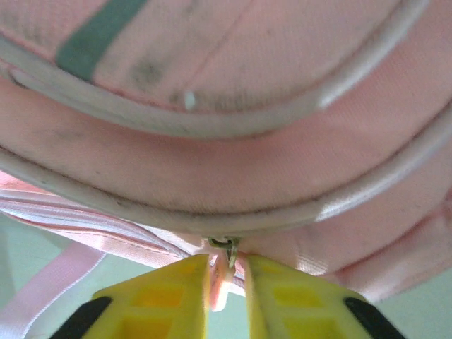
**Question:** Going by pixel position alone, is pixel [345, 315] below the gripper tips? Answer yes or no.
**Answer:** yes

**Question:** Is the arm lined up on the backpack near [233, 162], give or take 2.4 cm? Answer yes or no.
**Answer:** no

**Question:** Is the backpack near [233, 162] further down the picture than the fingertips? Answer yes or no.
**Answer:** no

